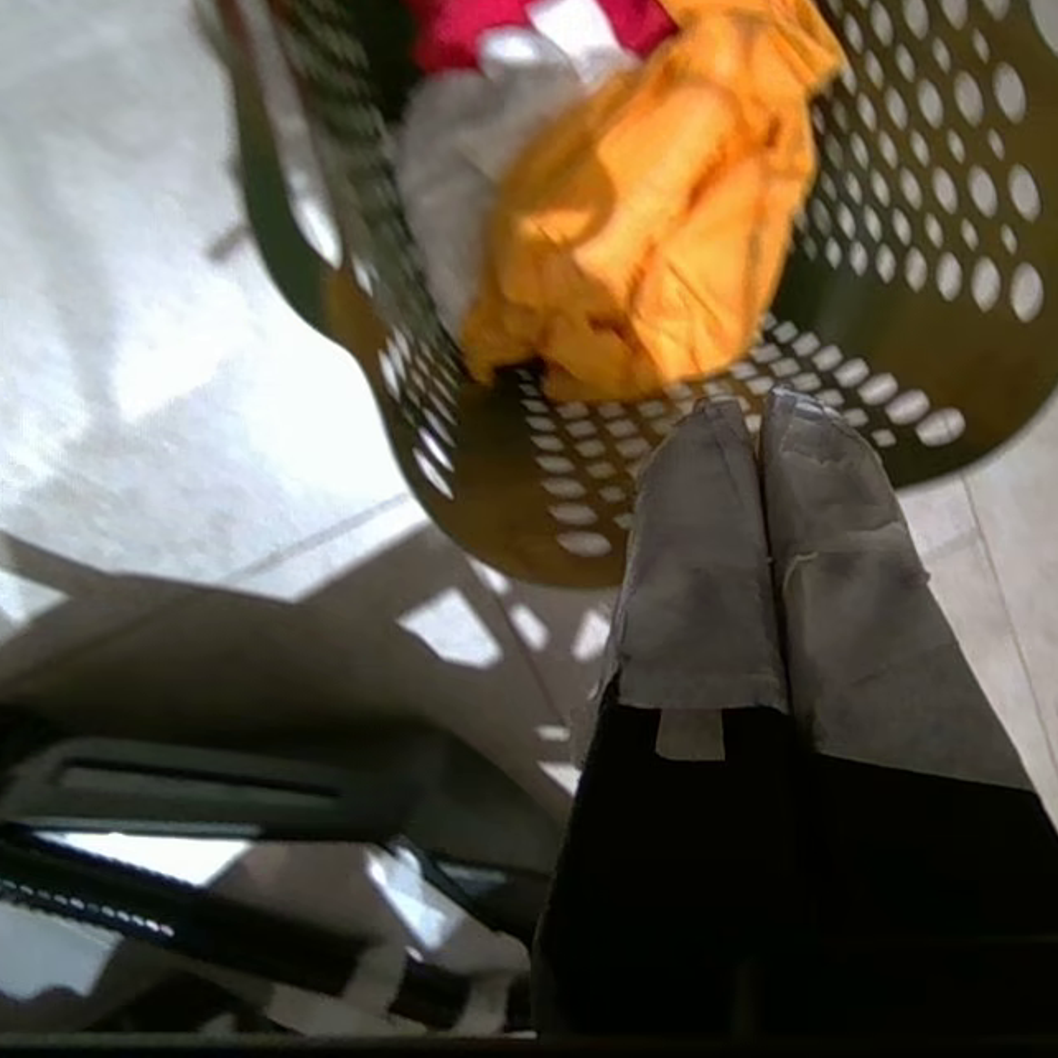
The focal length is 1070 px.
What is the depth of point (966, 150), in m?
0.472
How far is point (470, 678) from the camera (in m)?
0.731
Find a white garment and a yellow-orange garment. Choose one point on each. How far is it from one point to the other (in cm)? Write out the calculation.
White garment: at (475, 112), depth: about 55.0 cm
Yellow-orange garment: at (658, 182), depth: about 52.9 cm
Gap in the image plane: about 10.4 cm
Depth gap = 55.0 - 52.9 = 2.1 cm
Total distance = sqrt(gap in the image plane^2 + depth gap^2) = sqrt(10.4^2 + 2.1^2) = 10.6 cm
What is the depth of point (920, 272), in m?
0.532
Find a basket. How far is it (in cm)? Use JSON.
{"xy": [930, 310], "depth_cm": 51.7}
